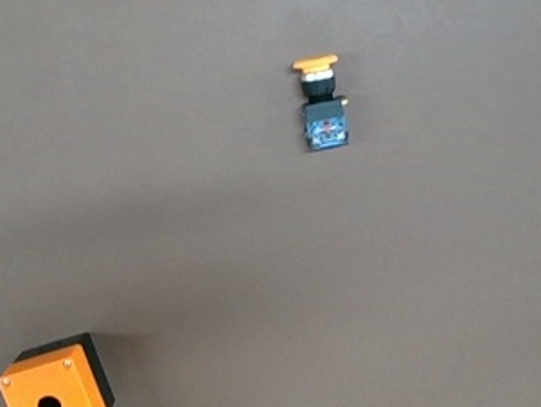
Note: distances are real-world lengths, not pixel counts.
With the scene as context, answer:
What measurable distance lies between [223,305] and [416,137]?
0.23 m

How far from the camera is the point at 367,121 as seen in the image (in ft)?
2.06

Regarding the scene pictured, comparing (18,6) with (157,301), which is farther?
(157,301)

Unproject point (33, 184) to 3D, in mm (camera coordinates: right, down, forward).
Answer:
(-217, -17, 632)

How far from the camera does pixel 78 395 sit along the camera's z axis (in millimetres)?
605

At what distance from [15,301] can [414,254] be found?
0.38m

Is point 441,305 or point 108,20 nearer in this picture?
point 108,20

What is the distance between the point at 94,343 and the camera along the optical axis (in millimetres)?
662

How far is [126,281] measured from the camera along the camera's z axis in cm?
65.1

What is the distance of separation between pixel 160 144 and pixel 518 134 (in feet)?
1.06

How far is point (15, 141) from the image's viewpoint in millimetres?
625

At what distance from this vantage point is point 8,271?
2.123 feet

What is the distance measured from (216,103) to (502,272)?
0.31 meters

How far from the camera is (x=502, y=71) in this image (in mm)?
620

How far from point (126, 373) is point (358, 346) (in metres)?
0.23

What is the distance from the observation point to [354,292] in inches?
25.85

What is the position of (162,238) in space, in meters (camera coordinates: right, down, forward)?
(-0.100, 0.033, 0.644)

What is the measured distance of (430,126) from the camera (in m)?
0.63

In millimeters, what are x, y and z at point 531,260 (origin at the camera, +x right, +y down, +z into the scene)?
(244, 53, 653)

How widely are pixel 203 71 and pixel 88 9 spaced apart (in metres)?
0.11

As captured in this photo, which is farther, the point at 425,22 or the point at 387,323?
the point at 387,323
